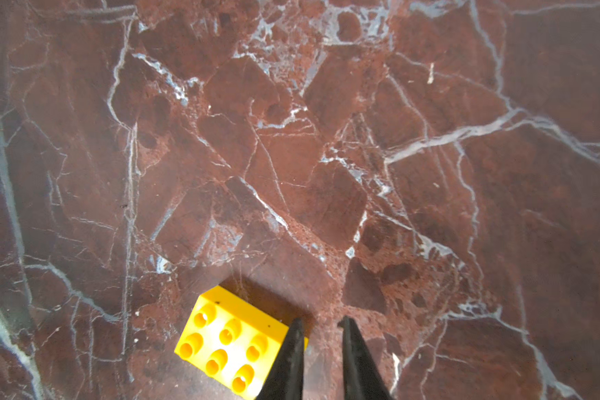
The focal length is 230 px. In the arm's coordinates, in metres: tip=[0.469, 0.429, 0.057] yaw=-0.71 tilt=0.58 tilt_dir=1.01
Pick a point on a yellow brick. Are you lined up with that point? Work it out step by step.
Yellow brick: pixel (231, 348)
Where the gripper would land: (329, 296)
Gap right in the picture: about -0.051 m
Gap up in the picture: about -0.021 m
Picture right, in the arm's axes = (cos(yaw), sin(yaw)) = (cos(-0.71), sin(-0.71)) = (0.758, -0.652)
Picture up, in the arm's axes = (-sin(yaw), cos(yaw)) = (0.652, 0.758)
Move = gap right * picture right + gap up * picture up = -0.051 * (0.758, -0.652) + (-0.021) * (0.652, 0.758) = (-0.052, 0.017) m
New position = tip + move = (0.469, 0.429) + (-0.052, 0.017) = (0.417, 0.446) m
Distance to move = sqrt((-0.052)^2 + 0.017^2) = 0.055 m
Lined up (within 0.02 m)? 0.055 >= 0.02, so no
